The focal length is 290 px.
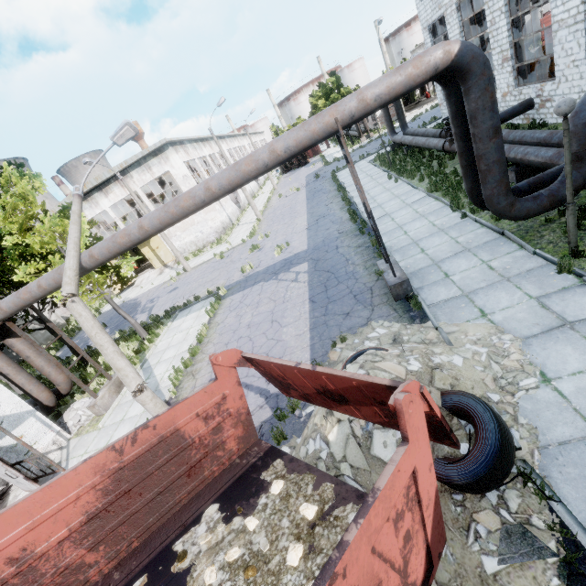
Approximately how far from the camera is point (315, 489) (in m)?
3.83

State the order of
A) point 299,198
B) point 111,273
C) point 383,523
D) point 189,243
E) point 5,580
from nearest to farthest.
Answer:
point 383,523, point 5,580, point 111,273, point 299,198, point 189,243

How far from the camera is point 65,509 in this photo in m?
3.20

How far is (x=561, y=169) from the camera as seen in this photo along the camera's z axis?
786cm

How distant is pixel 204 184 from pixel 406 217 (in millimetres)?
9416

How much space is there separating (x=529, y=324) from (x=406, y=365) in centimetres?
286

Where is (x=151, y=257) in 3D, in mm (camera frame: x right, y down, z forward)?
(-15571, -3880, 32250)

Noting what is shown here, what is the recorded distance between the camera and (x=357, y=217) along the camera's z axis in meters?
15.9

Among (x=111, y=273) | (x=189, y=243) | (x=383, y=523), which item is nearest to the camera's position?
(x=383, y=523)

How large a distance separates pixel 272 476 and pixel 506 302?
6.29 metres

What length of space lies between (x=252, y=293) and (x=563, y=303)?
11.5 meters

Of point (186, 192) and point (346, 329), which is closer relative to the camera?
point (186, 192)

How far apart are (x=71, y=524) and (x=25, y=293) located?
8.67 meters

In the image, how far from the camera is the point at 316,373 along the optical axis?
3752mm

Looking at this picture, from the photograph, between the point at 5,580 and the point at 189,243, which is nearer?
the point at 5,580

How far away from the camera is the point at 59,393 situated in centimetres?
1269

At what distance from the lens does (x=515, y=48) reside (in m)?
14.6

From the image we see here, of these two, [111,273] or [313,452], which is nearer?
[313,452]

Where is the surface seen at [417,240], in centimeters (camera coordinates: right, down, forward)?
(471, -198, 1104)

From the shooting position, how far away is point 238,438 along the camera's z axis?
15.8 feet

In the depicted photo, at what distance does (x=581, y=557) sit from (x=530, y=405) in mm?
1988

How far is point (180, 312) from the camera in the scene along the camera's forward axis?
17500 millimetres

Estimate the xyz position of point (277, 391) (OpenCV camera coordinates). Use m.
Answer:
(-0.41, 2.68, 7.97)
